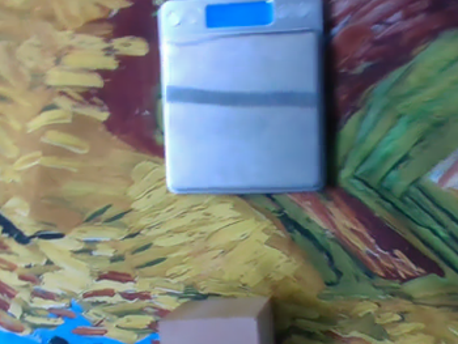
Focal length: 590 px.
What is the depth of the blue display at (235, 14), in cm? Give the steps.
Real size ≈ 4.2 cm
Opposite edges: (205, 17), (272, 12)
Apparent size = √((272 − 205)² + (17 − 12)²) = 67 px
Depth = focal length × real size / apparent size = 590 × 4.2 / 67 = 37.0 cm
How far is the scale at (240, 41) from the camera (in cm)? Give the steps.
Real size ≈ 10.1 cm
Opposite edges: (162, 97), (323, 90)
Apparent size = √((323 − 162)² + (97 − 90)²) = 161 px
Depth = focal length × real size / apparent size = 590 × 10.1 / 161 = 37.0 cm
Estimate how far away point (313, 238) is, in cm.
37.5
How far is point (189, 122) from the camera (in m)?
0.372
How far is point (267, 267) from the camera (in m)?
0.381
